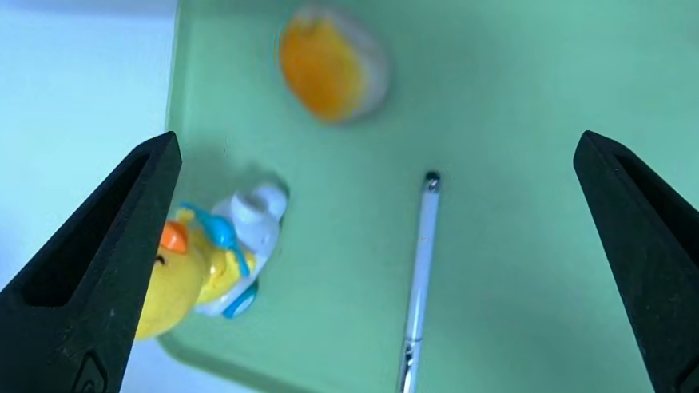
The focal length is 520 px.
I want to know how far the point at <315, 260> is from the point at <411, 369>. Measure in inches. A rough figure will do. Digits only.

3

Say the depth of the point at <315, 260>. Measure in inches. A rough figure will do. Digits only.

12

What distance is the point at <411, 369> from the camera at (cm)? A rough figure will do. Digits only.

29

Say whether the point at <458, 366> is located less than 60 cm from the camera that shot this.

Yes

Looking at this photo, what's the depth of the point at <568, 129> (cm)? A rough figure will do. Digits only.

26

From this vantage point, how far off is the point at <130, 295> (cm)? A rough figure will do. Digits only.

9

